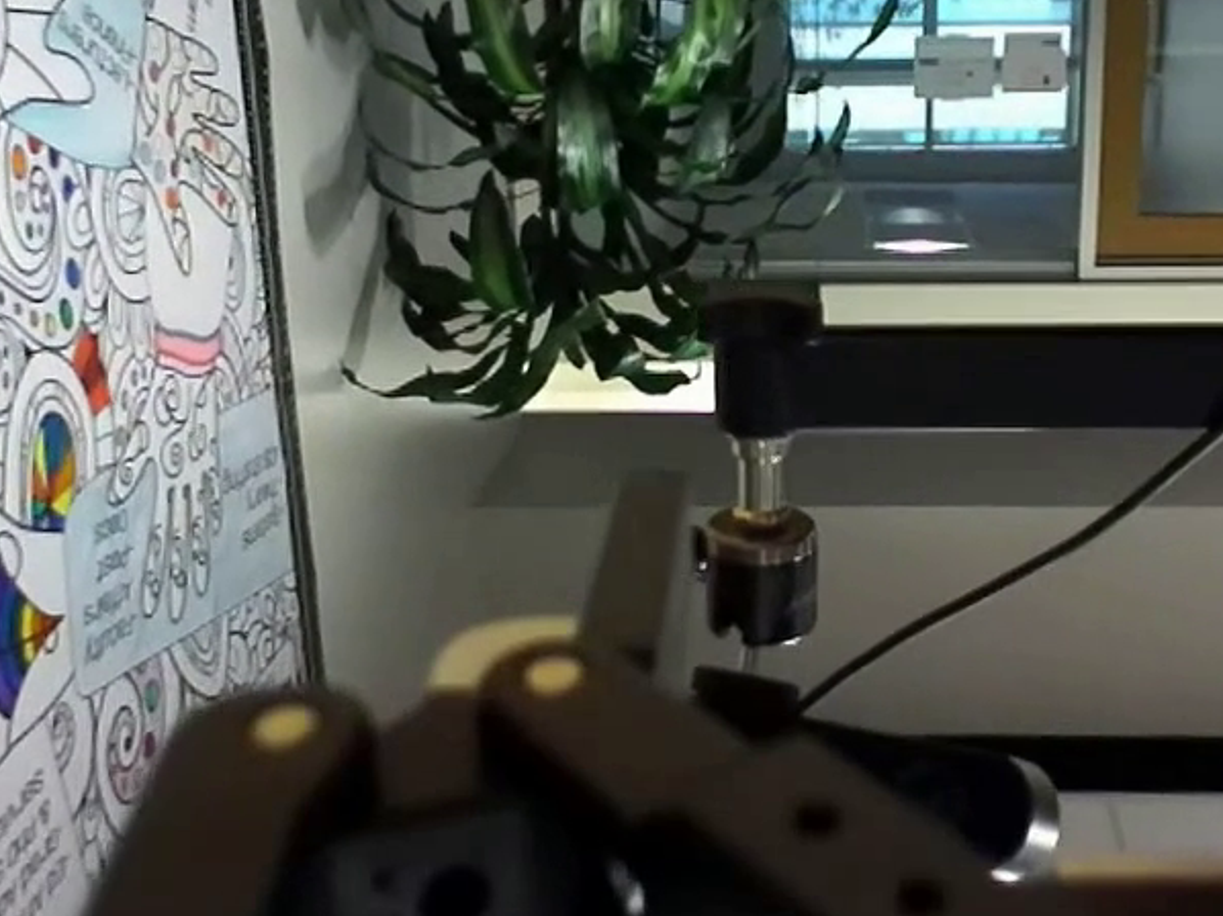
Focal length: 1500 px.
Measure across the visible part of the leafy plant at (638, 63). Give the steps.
Physical size ~ 65.9 cm
Opposite edges: (399, 87), (790, 48)
Apparent size = sqrt((790 - 399)**2 + (87 - 48)**2) = 393 px
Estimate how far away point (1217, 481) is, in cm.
332.7
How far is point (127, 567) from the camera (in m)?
1.756
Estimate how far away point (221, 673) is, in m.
2.019
